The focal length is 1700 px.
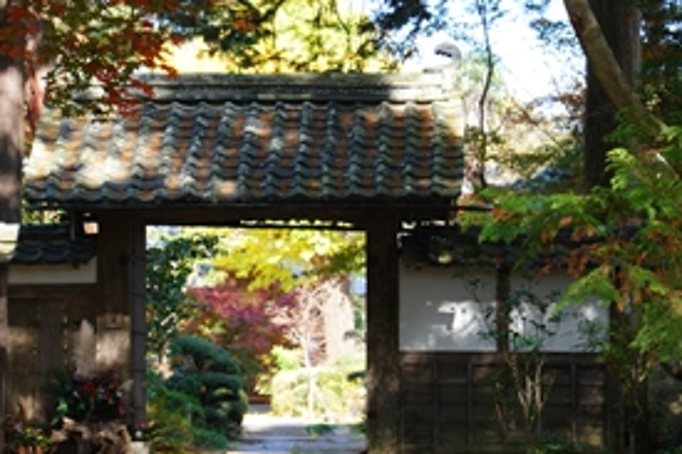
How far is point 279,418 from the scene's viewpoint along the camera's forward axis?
32.8m

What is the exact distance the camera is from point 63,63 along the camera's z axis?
10.1 m

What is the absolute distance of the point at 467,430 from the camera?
16717mm

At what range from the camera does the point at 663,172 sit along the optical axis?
5870 millimetres

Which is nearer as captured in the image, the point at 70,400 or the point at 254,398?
the point at 70,400

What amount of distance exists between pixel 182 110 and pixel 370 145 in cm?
216

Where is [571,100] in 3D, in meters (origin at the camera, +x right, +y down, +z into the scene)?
(3.10, -1.70, 23.23)

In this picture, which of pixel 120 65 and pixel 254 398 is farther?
pixel 254 398

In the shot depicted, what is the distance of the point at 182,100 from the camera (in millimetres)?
17969

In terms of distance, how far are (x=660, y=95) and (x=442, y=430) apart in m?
4.19

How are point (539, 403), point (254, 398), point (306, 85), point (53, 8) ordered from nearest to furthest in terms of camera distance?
point (53, 8), point (539, 403), point (306, 85), point (254, 398)

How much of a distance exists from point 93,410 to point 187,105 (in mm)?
3382

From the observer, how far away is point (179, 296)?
2478cm

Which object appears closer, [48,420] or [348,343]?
[48,420]

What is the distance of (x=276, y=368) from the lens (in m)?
34.9

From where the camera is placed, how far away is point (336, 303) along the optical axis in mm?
36284

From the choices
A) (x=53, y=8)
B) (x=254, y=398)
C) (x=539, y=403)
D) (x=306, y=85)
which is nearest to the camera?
(x=53, y=8)

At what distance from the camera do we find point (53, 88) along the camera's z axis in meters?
10.3

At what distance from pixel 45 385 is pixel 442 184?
4600mm

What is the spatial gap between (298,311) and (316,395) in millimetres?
1673

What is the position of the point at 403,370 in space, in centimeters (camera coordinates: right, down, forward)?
(60, 141, 1674)

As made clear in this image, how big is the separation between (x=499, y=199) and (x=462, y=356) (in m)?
10.9

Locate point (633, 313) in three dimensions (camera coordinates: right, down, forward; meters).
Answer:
(2.24, 0.67, 13.26)
